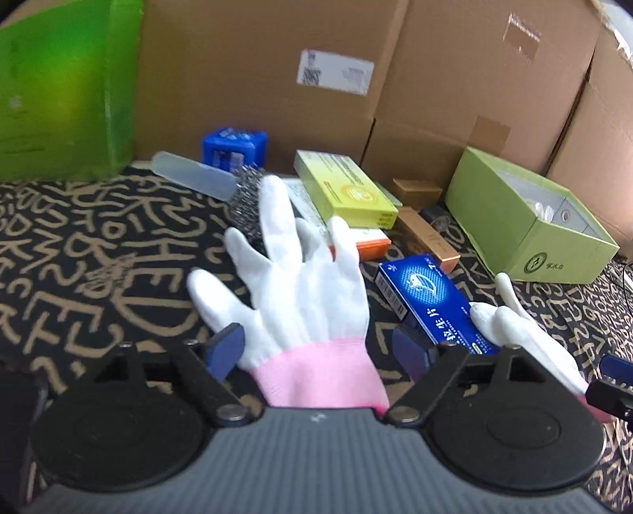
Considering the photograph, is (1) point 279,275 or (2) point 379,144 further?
(2) point 379,144

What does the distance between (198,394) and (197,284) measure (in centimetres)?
11.3

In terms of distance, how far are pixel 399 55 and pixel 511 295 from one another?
26.9 cm

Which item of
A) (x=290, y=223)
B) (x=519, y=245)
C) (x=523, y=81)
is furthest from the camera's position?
(x=523, y=81)

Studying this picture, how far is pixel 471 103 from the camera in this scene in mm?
303

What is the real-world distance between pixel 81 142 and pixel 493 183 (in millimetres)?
453

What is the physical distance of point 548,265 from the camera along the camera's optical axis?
0.903 feet

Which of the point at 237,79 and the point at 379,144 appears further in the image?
the point at 379,144

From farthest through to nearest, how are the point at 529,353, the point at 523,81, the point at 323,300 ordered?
the point at 523,81 > the point at 323,300 > the point at 529,353

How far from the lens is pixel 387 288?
216mm

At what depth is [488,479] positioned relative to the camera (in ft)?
0.117

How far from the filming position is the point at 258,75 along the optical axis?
0.265m

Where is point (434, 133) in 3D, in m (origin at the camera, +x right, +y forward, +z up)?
(0.149, 0.332, 0.158)

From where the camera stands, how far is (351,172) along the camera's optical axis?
0.295 metres

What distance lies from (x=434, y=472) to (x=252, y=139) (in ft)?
0.969

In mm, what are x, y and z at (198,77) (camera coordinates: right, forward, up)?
(-128, 255, 193)

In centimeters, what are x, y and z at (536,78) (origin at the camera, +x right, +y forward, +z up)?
(30.9, 27.0, 25.2)

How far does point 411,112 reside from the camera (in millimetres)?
310

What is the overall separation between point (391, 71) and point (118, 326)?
0.347 meters

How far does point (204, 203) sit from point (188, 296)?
11.3cm

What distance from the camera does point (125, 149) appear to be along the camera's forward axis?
268mm

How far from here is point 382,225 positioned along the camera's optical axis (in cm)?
26.0

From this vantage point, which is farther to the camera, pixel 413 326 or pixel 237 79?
pixel 237 79
